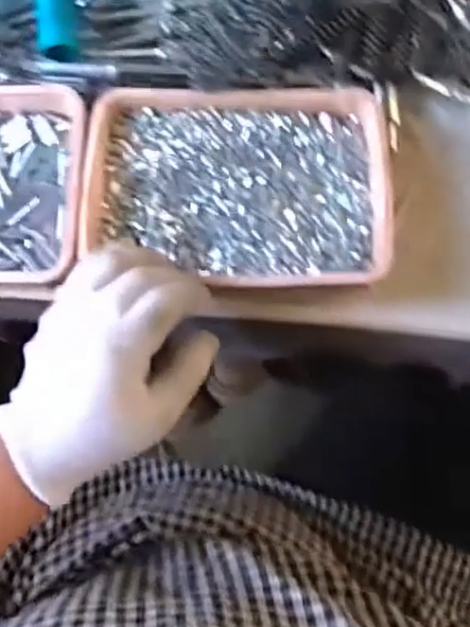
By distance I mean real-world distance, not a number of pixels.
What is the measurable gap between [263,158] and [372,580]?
1.066 ft

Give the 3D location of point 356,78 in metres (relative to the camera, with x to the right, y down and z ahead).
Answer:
(0.090, -0.175, 0.478)

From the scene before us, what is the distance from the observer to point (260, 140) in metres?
0.463

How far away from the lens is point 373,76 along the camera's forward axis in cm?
47.1

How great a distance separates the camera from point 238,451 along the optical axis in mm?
985

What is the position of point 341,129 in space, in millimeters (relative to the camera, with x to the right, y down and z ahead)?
(77, -133, 470)

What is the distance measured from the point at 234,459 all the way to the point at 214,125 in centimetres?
61.3

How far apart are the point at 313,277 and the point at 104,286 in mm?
141

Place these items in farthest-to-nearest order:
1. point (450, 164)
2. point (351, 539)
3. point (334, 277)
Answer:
point (351, 539) > point (450, 164) > point (334, 277)

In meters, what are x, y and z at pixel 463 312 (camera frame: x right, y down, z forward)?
(0.154, -0.004, 0.462)

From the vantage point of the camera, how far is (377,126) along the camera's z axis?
1.487ft

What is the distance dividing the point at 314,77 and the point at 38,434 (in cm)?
31.1

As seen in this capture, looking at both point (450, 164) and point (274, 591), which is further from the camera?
point (450, 164)

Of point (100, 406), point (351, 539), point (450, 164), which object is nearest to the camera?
point (100, 406)

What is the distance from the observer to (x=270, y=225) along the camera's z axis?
0.451 metres

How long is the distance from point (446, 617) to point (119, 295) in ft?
1.180

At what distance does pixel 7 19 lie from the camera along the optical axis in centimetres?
47.9

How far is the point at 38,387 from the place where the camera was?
368mm

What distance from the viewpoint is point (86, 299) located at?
0.374m

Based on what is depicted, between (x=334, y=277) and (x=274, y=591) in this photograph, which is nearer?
(x=274, y=591)

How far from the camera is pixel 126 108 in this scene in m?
0.456

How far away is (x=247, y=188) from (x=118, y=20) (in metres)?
0.179

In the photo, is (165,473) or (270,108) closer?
(270,108)
